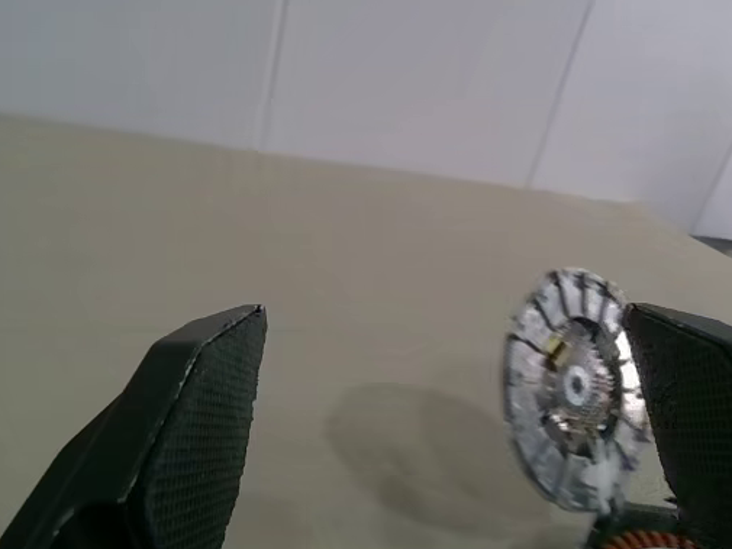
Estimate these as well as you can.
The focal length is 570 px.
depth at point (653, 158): 0.85 m
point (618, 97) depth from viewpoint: 0.79 m
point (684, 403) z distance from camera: 0.08 m
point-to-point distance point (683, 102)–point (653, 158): 0.09 m
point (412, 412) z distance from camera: 0.29 m
